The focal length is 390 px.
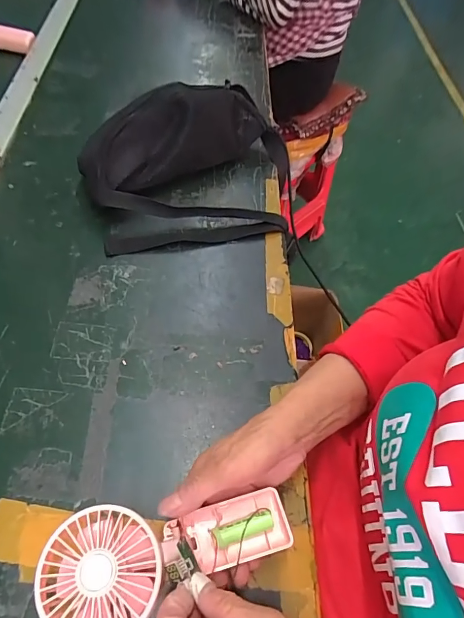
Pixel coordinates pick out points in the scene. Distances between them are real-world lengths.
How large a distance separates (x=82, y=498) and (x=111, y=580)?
87 mm

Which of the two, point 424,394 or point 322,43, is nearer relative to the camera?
point 424,394

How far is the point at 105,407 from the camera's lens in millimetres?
364

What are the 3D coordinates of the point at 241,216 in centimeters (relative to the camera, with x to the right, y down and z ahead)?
(0.9, -11.4, 52.0)

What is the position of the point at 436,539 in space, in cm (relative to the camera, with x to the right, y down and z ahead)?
(10.2, 11.8, 19.1)

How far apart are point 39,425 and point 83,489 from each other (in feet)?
0.252

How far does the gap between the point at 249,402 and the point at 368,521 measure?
0.147 meters

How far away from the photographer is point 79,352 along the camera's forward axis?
1.300 ft

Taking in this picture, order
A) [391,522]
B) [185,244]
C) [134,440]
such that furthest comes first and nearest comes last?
[185,244] > [134,440] > [391,522]

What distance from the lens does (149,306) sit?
1.446 ft

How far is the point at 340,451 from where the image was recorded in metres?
0.354

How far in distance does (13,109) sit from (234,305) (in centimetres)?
48.7

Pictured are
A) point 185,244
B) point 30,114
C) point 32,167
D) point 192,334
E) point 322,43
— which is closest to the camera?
point 192,334

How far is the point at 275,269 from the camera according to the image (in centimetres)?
48.9

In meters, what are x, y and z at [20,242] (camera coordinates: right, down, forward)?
(-0.265, -0.078, 0.477)

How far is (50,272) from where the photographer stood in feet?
1.502

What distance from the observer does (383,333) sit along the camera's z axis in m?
0.354

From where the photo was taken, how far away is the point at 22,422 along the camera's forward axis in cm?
34.6

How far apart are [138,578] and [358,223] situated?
5.088 feet

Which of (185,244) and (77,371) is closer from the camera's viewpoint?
(77,371)

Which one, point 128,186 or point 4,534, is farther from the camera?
point 128,186

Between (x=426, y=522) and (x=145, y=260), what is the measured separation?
0.390 m

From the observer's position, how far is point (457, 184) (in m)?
1.712
